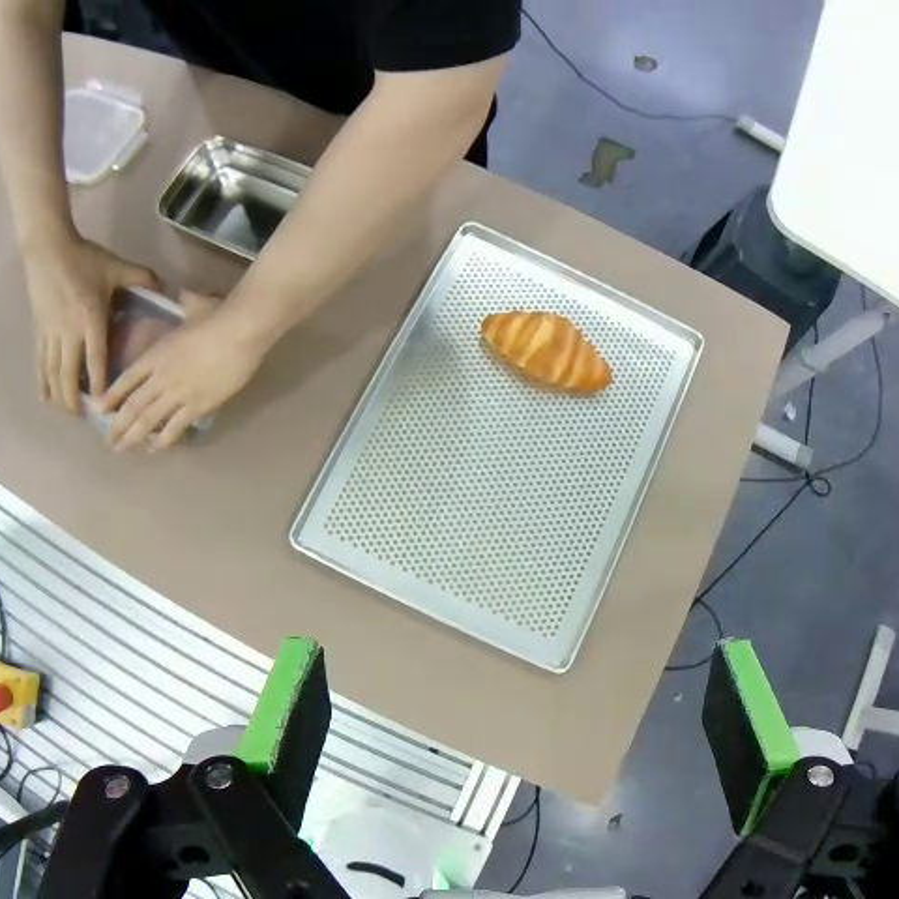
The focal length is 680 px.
est. length of the bread: 12.8 cm.
the bread est. width: 7.5 cm.
camera depth of the table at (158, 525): 63.6 cm.
the perforated tray width (real): 30.8 cm.
the perforated tray depth estimate: 67.9 cm.
